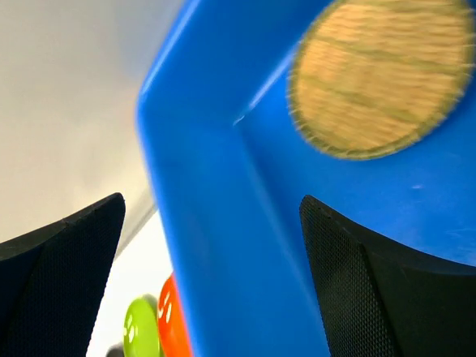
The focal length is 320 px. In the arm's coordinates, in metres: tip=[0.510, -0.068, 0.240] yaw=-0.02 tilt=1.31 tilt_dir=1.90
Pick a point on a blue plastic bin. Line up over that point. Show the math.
Blue plastic bin: pixel (233, 169)
Where the gripper would land: (408, 222)
Gap right in the picture ≈ -0.185 m
Gap up in the picture ≈ 0.073 m
Picture right, in the arm's axes = (cos(yaw), sin(yaw)) = (cos(-0.02), sin(-0.02)) = (1.000, -0.020)
Picture up, in the arm's axes = (-sin(yaw), cos(yaw)) = (0.020, 1.000)
Move = gap right · picture right + gap up · picture up = -0.185 · (1.000, -0.020) + 0.073 · (0.020, 1.000) = (-0.184, 0.077) m
New position = tip + move = (0.510, -0.068) + (-0.184, 0.077) = (0.326, 0.009) m
Distance to move = √((-0.184)² + 0.077²) = 0.199 m
Lined up to begin with (within 0.02 m)? 0.199 ≥ 0.02, so no
